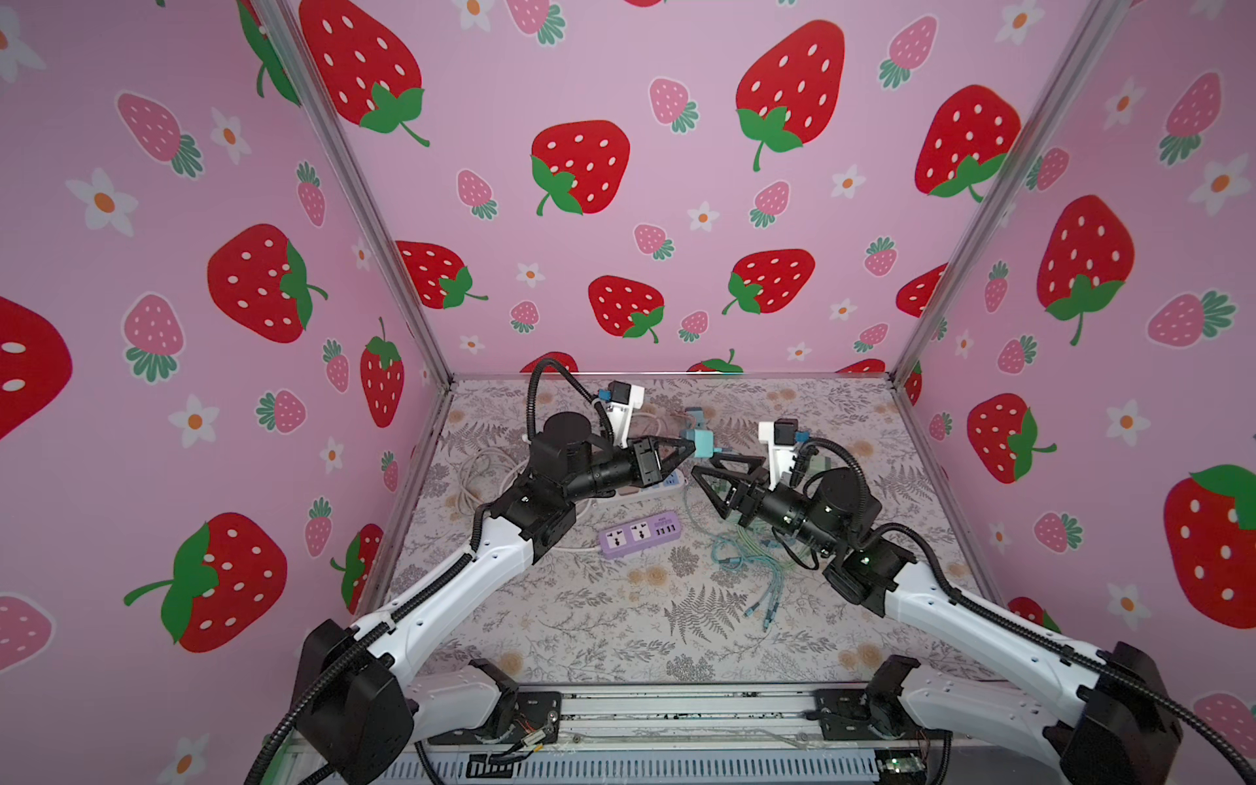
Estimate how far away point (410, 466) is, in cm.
111.9
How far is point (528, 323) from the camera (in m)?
1.159
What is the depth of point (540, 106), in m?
0.817
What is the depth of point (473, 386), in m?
1.223
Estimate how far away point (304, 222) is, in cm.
78.2
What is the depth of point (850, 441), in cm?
111.8
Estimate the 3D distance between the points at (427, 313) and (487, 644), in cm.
73.5
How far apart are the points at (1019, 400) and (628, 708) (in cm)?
87.3
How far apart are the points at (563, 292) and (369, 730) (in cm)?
89.4
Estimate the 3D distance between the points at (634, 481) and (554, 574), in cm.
37.2
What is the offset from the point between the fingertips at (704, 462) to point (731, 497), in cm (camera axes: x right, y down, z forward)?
2.9, 4.2, -6.2
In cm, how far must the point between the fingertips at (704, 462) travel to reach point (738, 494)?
9.2
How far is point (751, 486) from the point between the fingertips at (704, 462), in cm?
10.4
